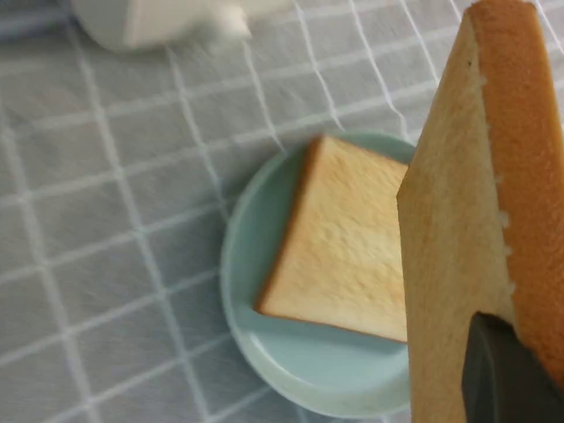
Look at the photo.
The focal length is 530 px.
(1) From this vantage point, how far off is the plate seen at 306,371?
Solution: 12.5 inches.
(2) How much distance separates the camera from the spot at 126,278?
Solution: 11.7 inches.
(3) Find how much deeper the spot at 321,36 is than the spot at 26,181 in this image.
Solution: 3.9 inches.
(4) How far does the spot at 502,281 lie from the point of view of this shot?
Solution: 3.9 inches.
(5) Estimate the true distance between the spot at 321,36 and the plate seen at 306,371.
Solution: 9.3 inches.
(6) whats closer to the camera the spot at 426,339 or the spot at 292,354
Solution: The spot at 426,339.
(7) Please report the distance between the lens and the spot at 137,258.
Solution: 11.9 inches.
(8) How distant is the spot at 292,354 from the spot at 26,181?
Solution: 6.9 inches.
